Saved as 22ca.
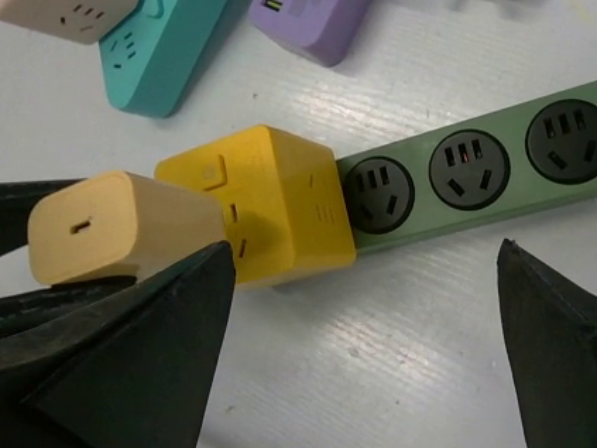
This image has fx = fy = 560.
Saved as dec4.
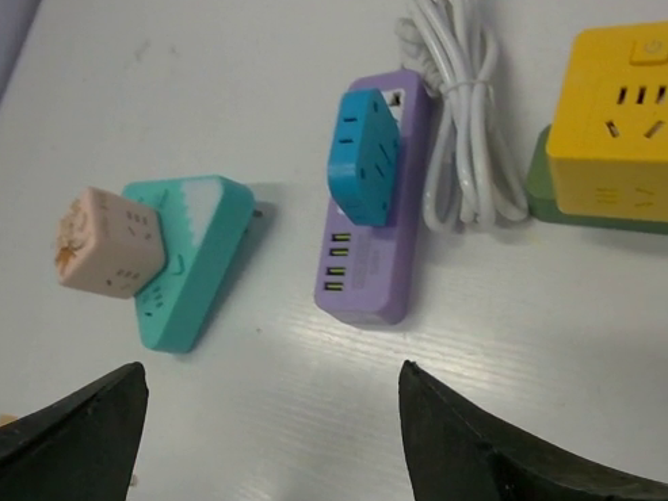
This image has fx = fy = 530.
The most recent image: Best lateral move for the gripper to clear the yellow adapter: left.
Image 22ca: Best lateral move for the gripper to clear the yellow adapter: right.
